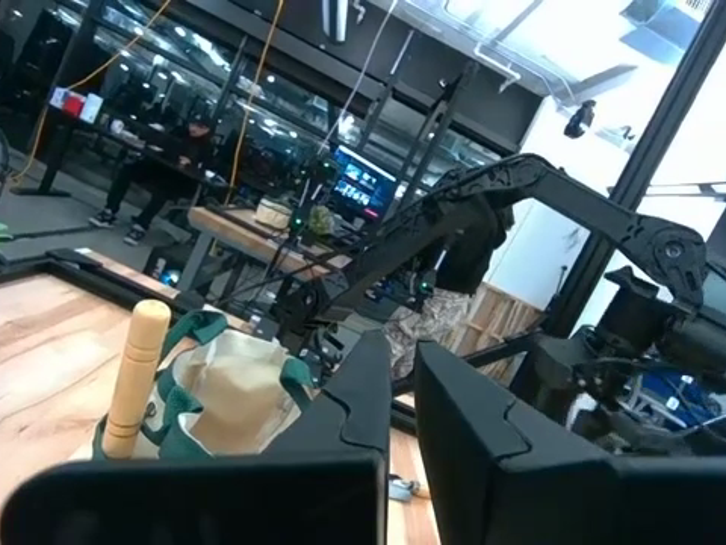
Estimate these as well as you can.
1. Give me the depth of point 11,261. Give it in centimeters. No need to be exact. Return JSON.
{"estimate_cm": 68}
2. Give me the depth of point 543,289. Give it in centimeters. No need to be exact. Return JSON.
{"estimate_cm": 450}
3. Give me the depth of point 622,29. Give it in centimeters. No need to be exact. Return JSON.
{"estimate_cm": 266}
